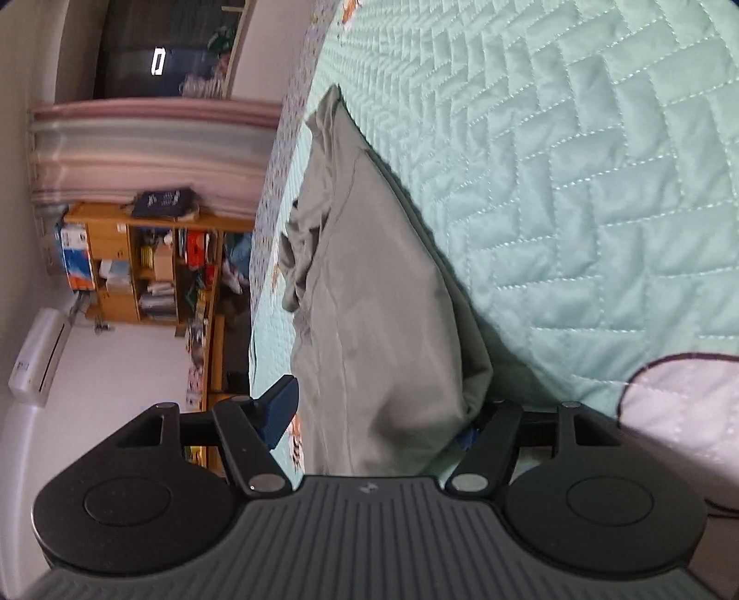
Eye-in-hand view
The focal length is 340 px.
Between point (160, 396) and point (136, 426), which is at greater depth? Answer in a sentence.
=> Of point (160, 396) and point (136, 426), the more distant from the viewpoint is point (160, 396).
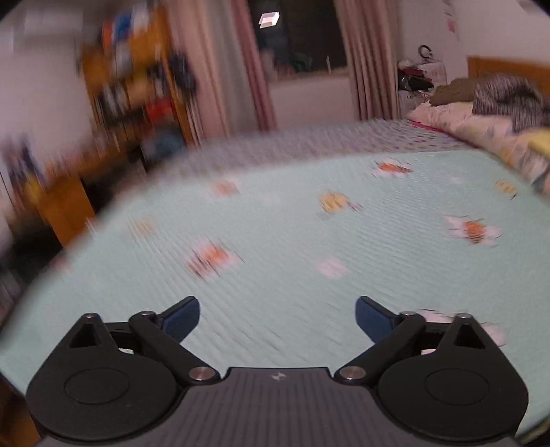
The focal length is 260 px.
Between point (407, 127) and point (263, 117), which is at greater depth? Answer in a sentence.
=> Of point (407, 127) and point (263, 117), the more distant from the viewpoint is point (263, 117).
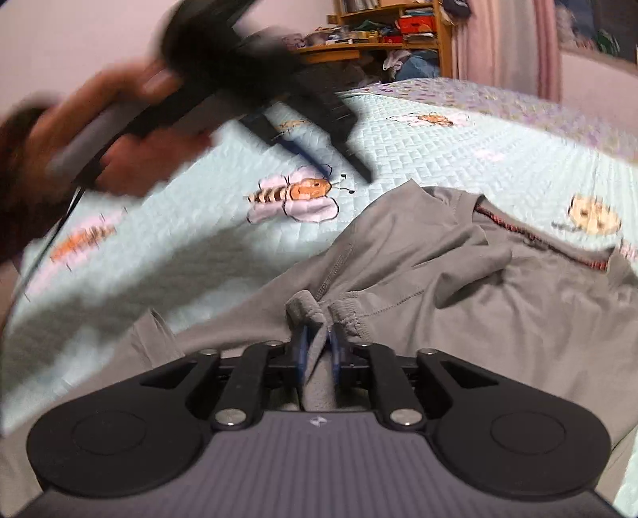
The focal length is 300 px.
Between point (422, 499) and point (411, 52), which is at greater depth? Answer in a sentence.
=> Of point (422, 499) and point (411, 52), the more distant from the viewpoint is point (411, 52).
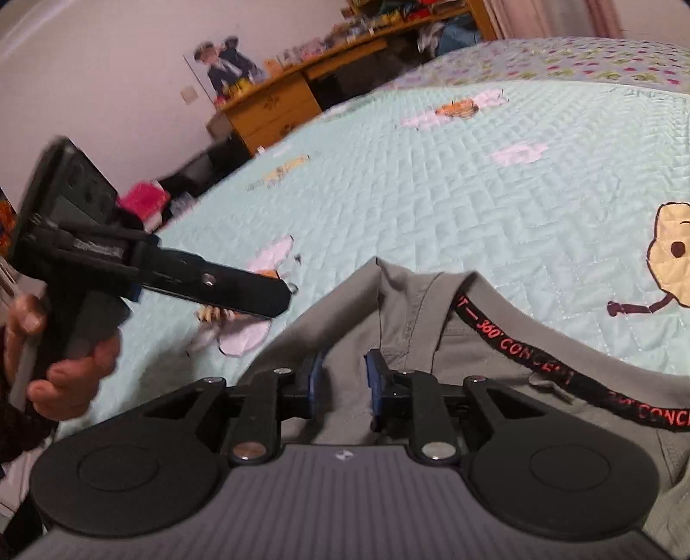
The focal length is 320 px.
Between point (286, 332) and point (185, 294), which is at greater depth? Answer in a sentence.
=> Of point (286, 332) and point (185, 294), the more distant from the viewpoint is point (286, 332).
